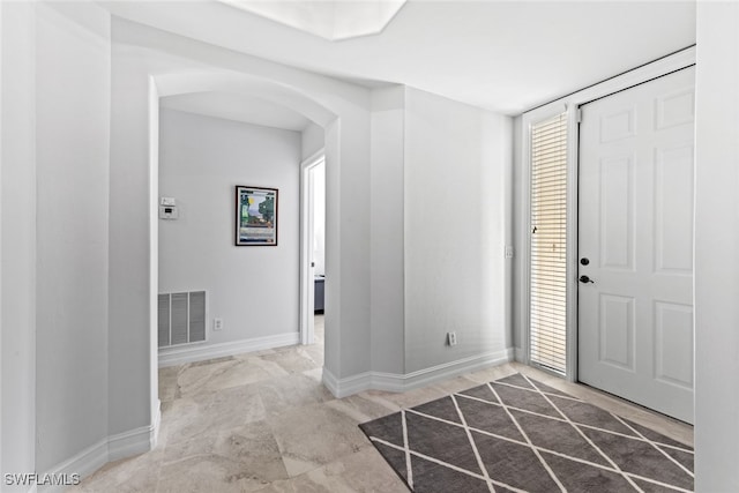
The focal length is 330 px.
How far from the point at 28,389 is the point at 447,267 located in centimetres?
261

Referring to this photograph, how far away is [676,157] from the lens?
7.07 ft

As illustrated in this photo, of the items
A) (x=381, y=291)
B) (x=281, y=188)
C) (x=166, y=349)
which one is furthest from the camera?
(x=281, y=188)

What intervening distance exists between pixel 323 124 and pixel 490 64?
1.31 metres

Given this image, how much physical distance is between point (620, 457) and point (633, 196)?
1717 millimetres

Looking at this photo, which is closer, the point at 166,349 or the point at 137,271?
the point at 137,271

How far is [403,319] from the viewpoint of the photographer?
2588mm

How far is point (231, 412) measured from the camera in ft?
7.46

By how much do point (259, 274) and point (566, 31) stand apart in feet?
10.9

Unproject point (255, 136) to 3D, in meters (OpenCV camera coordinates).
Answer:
(-1.24, -1.20, 3.57)

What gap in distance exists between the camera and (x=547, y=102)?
113 inches

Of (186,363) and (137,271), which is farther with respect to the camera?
(186,363)

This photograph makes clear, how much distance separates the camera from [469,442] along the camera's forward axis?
1934 mm

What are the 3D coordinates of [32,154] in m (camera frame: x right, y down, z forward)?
(-1.50, -0.41, 1.46)

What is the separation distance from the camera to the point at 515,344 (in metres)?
3.23

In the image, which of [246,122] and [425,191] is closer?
[425,191]

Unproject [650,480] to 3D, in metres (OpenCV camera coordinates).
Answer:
(1.40, 1.17, 1.62)

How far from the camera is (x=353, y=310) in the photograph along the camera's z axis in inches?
102

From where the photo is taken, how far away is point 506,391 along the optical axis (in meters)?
2.56

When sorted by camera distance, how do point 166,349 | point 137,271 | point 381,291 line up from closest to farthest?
point 137,271
point 381,291
point 166,349

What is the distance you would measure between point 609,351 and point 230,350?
11.3 feet

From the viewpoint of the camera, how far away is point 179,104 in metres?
3.10

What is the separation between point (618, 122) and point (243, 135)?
134 inches
